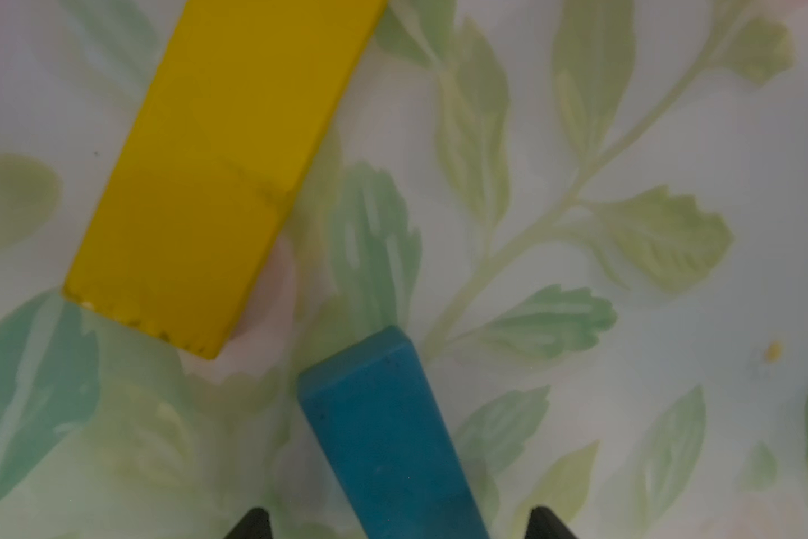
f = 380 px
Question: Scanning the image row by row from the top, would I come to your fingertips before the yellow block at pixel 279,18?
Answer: No.

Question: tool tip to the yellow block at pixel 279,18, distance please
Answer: 10.6 cm.

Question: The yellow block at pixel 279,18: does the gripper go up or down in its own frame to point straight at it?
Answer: Up.

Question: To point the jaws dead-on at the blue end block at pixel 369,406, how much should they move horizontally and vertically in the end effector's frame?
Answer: Left by 0.8 cm, up by 2.8 cm.

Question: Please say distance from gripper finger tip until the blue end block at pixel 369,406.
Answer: 2.9 cm.

